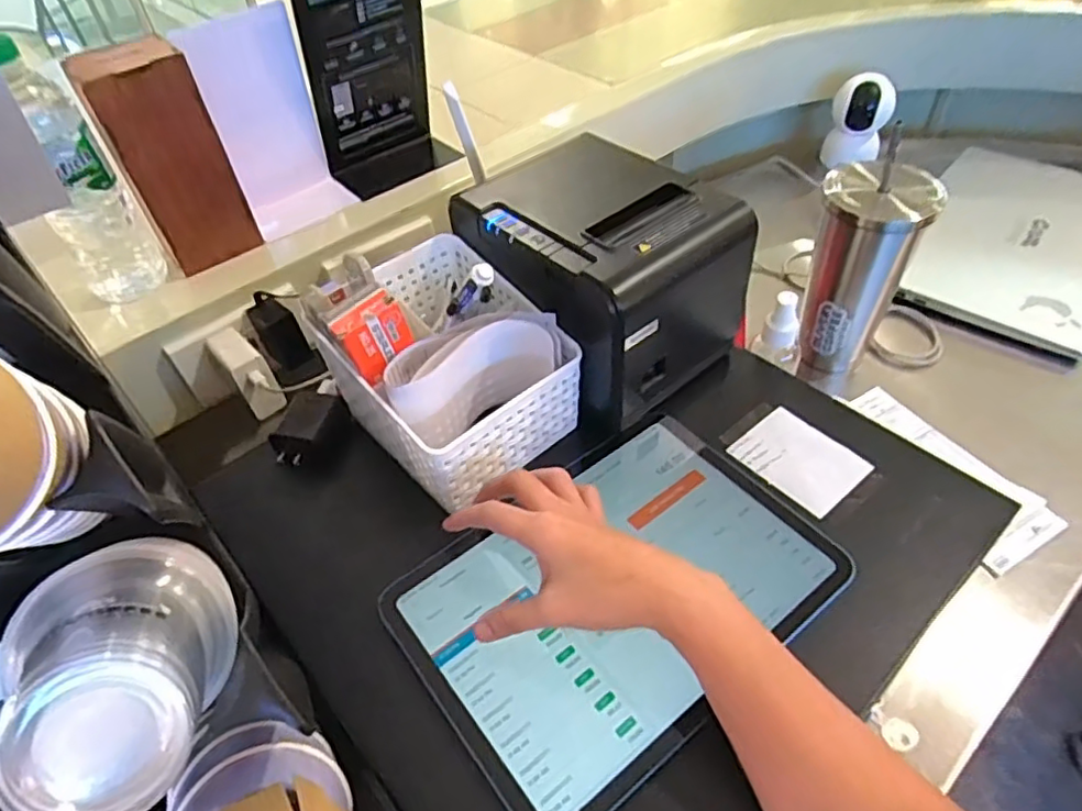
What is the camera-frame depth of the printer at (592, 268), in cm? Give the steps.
Edges: (542, 153), (690, 382)
Physical size across the line of sight ~ 20.9 cm
Apparent size = sqrt((690 - 542)**2 + (382 - 153)**2) = 273 px
Focal length ~ 670 px
Depth = focal length * physical size / apparent size = 670 * 20.9 / 273 = 51.3 cm
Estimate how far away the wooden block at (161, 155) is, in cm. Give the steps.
Edges: (113, 44), (223, 263)
Physical size across the line of sight ~ 20.3 cm
Apparent size = sqrt((223 - 113)**2 + (263 - 44)**2) = 245 px
Depth = focal length * physical size / apparent size = 670 * 20.3 / 245 = 55.5 cm
